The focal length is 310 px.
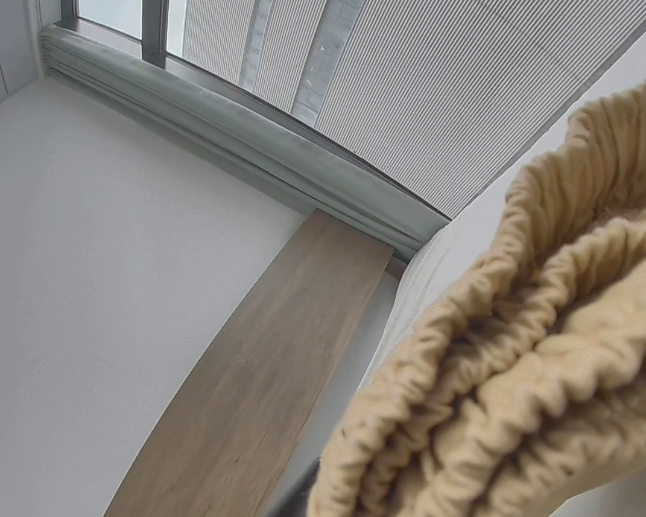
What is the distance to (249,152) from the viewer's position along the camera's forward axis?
127.6 centimetres

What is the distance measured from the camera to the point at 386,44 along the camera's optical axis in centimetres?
91.7

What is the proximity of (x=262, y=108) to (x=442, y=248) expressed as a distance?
93.2 centimetres

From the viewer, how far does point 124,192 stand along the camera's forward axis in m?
1.247

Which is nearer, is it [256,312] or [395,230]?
[256,312]

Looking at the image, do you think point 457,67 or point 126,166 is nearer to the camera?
point 457,67

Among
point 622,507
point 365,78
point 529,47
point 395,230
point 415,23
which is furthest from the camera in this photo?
point 395,230

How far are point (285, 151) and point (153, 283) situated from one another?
0.684 m

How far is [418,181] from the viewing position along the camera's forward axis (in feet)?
3.910

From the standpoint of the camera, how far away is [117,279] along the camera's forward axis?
41.27 inches

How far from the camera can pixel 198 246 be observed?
3.964 feet

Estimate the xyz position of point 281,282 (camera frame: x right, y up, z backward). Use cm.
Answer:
(-15.0, -8.6, -114.4)

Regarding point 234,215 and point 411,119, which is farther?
point 234,215

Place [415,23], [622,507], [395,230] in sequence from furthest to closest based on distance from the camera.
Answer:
[395,230], [415,23], [622,507]

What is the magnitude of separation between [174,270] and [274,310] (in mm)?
409

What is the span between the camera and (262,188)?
1.427m

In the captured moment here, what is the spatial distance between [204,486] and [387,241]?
1.100m

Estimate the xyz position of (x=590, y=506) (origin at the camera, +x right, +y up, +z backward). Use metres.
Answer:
(0.209, -0.197, -0.144)

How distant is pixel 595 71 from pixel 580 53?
2.66 inches

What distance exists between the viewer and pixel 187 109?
1.250 meters

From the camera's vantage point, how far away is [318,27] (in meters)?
0.984

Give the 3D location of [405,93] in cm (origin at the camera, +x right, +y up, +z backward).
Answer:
(26.4, 57.3, -99.8)

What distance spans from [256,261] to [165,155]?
0.714m
